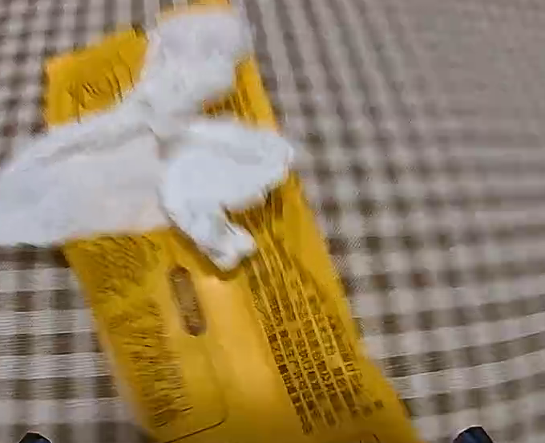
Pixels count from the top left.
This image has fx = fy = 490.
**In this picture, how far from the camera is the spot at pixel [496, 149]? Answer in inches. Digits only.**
7.6

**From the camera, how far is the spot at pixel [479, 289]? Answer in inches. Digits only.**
6.5

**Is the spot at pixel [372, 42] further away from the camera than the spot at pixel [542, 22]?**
no

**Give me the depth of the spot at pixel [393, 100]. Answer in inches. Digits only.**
7.7

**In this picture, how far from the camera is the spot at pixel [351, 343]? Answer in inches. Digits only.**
5.5

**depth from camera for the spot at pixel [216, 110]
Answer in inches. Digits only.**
7.1

